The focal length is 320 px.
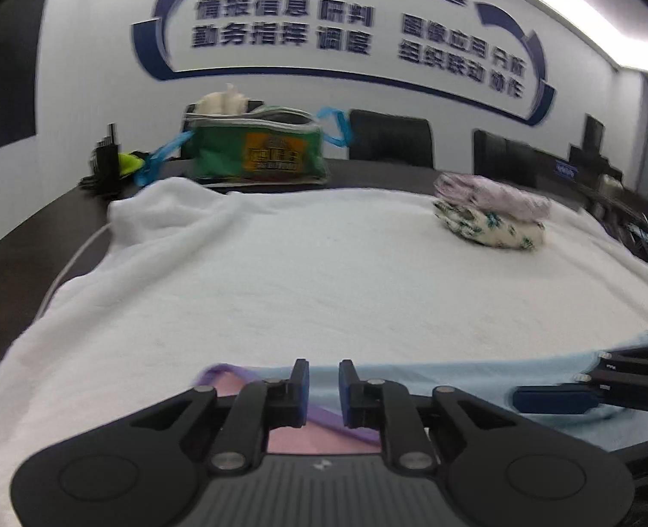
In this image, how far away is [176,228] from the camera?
356 mm

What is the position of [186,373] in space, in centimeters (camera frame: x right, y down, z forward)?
(-9.5, 7.4, 19.4)

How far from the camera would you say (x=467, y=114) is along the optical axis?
2.512m

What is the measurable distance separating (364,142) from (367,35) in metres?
1.331

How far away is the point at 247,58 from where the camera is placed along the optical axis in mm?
2056

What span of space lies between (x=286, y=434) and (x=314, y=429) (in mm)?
17

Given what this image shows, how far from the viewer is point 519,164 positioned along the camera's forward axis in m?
1.573

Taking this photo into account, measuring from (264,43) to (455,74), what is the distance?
1645 mm

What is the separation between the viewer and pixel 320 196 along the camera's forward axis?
54.8 cm

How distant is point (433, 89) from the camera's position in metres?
2.377

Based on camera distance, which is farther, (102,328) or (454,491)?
(102,328)

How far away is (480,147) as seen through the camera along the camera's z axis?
5.024 feet

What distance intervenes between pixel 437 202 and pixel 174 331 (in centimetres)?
44.4

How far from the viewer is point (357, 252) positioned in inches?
15.00

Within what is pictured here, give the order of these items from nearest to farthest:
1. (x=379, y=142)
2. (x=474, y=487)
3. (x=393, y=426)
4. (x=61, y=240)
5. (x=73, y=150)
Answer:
(x=474, y=487)
(x=393, y=426)
(x=61, y=240)
(x=379, y=142)
(x=73, y=150)

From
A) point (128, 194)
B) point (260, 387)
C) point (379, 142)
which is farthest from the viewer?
point (379, 142)

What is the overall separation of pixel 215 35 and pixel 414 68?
1.641 m

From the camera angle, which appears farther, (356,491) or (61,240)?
(61,240)

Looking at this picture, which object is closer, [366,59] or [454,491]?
[454,491]

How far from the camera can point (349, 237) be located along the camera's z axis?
0.417 metres

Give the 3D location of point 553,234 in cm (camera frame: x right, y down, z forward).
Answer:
(48.7, -7.4, 54.9)

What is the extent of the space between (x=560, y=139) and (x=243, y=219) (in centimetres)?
386.3

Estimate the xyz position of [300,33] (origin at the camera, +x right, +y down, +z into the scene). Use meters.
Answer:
(-0.177, -1.819, 2.021)
